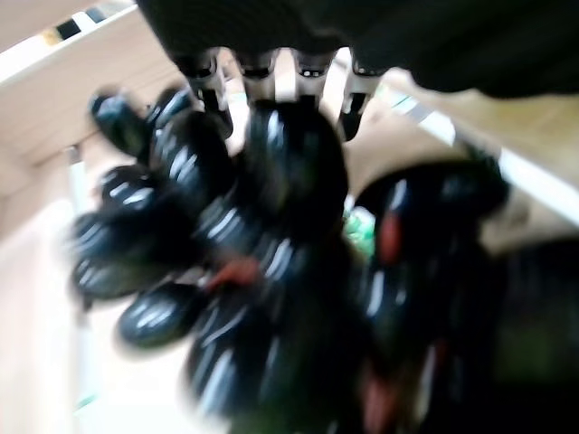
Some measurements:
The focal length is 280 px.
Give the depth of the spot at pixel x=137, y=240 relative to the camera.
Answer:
around 9.5 centimetres
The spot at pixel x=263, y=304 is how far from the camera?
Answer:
around 7.7 centimetres
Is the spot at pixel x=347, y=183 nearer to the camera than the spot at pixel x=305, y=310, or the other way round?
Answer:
the spot at pixel x=305, y=310
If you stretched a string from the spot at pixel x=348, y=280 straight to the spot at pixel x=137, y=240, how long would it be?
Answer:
around 7.1 centimetres
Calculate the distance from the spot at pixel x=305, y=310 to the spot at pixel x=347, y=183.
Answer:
around 4.7 centimetres
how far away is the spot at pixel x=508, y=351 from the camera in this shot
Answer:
around 9.7 centimetres
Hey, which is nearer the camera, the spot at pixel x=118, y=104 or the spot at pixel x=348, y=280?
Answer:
the spot at pixel x=348, y=280
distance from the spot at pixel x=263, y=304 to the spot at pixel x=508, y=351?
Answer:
around 8.6 centimetres
